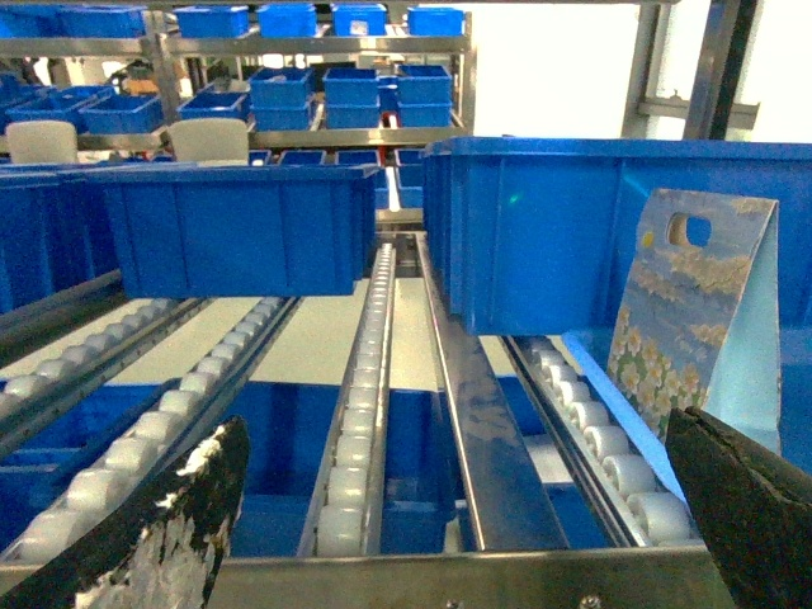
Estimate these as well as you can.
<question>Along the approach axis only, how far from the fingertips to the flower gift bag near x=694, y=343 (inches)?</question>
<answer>6.4 in</answer>
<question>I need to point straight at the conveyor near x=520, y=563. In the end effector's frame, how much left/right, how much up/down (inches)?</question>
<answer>1.4 in right, then 4.9 in down</answer>
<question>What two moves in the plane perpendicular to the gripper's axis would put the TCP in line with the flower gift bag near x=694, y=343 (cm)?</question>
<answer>15.0 cm right, then 9.0 cm down</answer>
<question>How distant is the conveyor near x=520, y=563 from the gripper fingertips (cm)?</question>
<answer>14.0 cm</answer>
